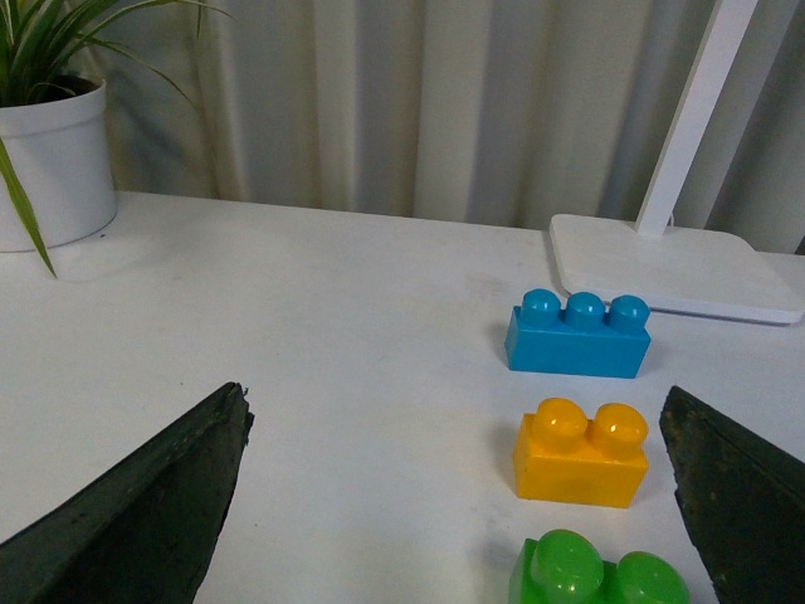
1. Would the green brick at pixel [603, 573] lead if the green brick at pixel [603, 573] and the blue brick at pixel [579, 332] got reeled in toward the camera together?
yes
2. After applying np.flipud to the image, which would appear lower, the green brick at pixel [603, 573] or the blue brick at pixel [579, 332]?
the blue brick
